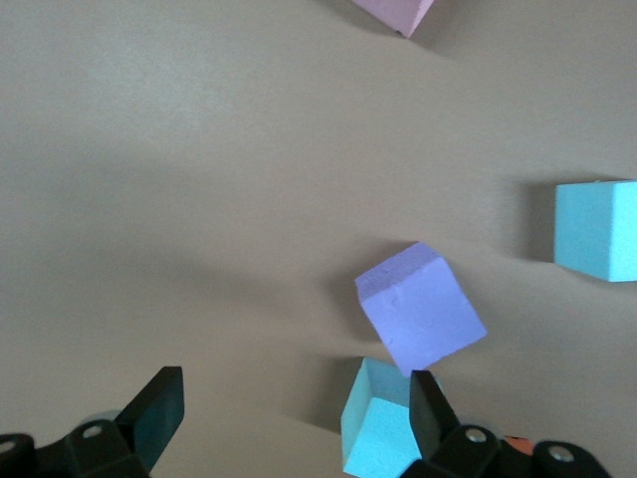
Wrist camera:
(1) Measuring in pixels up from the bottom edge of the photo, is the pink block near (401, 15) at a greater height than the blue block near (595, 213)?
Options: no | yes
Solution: yes
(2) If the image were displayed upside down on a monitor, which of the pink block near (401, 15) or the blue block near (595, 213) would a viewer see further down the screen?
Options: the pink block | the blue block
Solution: the pink block
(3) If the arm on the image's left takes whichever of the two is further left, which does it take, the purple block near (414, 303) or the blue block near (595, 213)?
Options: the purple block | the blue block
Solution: the purple block
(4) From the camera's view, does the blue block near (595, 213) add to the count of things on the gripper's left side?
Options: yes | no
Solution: no
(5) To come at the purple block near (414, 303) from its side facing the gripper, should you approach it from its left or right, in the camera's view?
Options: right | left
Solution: left
